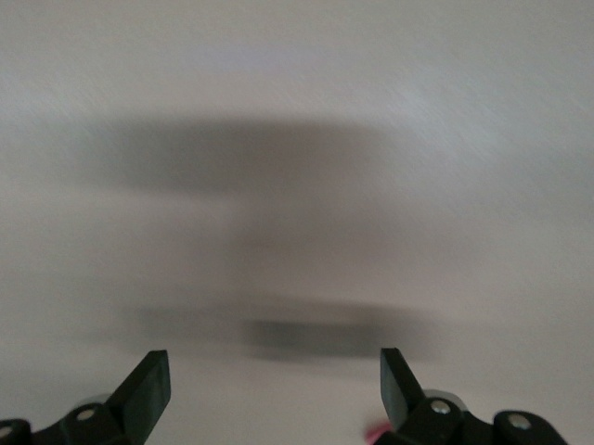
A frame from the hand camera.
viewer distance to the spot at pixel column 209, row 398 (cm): 19
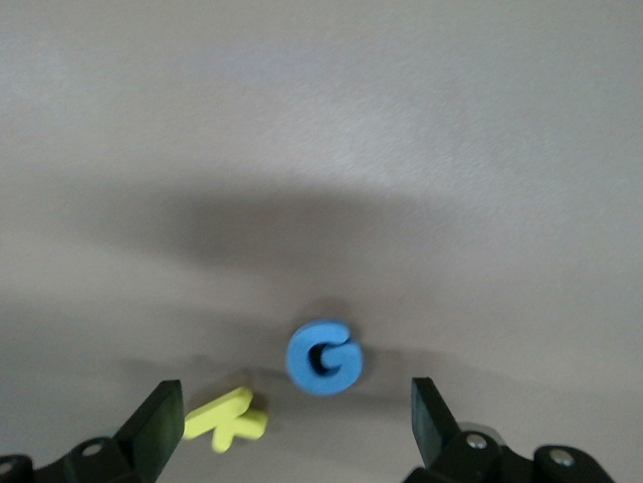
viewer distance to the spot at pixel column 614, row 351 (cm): 17
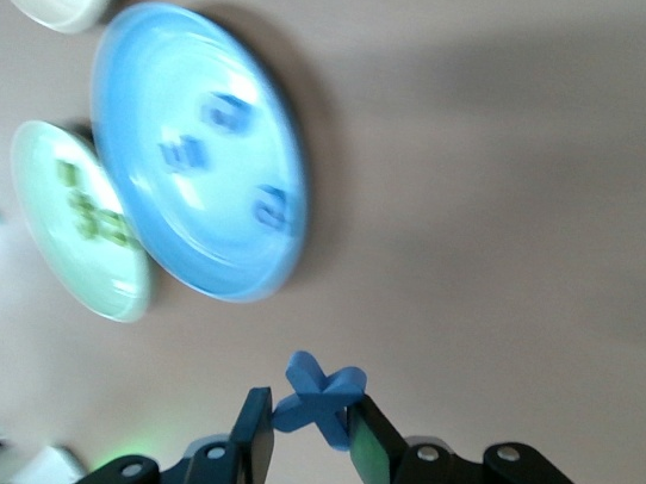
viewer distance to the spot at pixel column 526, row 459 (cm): 10
